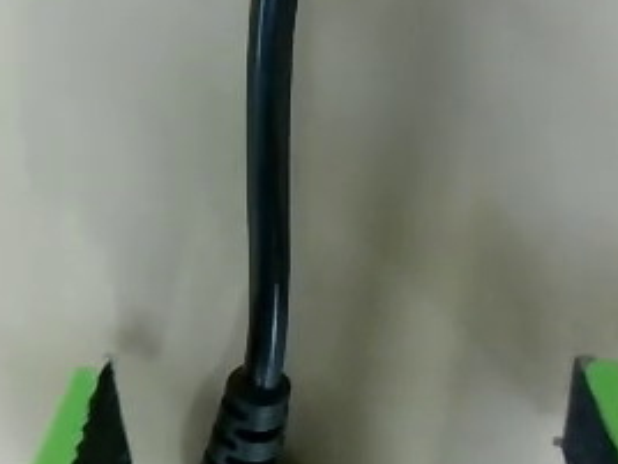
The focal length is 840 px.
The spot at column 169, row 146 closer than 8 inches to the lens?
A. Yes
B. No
A.
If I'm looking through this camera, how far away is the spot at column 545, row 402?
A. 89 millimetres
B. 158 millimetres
B.
